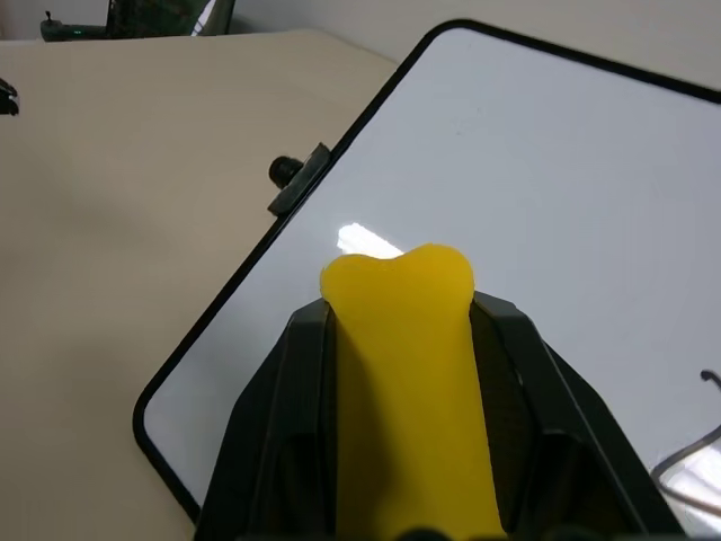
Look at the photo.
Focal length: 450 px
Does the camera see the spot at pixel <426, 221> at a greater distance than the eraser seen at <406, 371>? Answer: Yes.
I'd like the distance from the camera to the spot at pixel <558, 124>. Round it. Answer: 15cm.
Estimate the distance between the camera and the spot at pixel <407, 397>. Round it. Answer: 9cm.
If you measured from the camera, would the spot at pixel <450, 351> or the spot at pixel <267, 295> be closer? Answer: The spot at pixel <450, 351>.
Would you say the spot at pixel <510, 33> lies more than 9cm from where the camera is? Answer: Yes.
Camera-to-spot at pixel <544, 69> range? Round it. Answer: 15cm.
